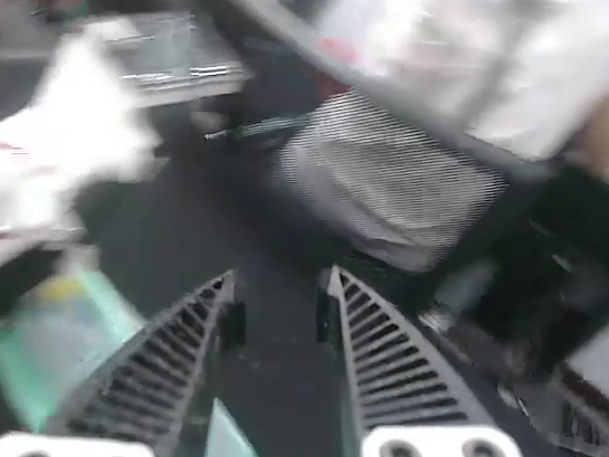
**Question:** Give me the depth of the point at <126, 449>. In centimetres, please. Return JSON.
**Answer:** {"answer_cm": 7.4}

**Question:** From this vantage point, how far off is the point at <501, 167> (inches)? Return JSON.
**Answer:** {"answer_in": 21.1}

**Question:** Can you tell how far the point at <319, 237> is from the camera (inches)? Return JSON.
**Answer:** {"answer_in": 22.2}

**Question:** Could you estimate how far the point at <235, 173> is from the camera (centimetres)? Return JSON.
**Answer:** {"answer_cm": 59.6}

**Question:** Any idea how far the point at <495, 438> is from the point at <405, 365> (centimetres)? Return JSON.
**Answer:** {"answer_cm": 2.1}

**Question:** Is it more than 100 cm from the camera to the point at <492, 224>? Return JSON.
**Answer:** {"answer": false}

